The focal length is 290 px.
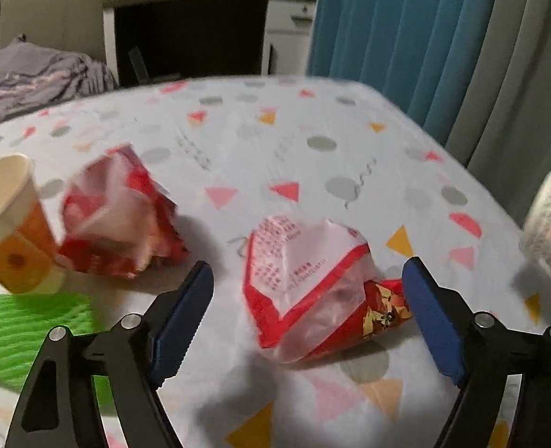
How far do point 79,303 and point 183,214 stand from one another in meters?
0.107

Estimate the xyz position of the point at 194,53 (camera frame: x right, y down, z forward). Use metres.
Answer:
(-0.433, -0.835, 1.213)

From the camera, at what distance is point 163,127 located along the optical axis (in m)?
0.303

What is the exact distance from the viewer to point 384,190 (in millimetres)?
248

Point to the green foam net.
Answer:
(16,328)

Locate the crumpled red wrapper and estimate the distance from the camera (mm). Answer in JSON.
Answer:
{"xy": [119, 215], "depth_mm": 133}

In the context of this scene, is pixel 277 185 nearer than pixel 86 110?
Yes

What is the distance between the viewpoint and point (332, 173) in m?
0.262

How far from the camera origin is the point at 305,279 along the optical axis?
0.134 metres

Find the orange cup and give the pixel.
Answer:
(7, 225)

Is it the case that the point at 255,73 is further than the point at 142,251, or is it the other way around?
the point at 255,73

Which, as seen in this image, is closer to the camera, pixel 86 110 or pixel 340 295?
pixel 340 295

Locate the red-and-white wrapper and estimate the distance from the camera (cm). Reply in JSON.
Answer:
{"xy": [312, 286], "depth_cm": 13.2}

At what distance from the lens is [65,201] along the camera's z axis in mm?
134

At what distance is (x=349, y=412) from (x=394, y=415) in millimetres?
24

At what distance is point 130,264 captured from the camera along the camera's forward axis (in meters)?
0.148

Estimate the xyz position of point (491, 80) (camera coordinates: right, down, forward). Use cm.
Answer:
(34.4, -22.4, 31.9)

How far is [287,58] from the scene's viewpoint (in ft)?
3.694

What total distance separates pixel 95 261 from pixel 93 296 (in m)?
0.026

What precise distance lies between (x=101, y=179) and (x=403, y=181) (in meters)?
0.258

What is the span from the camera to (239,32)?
3.536 ft
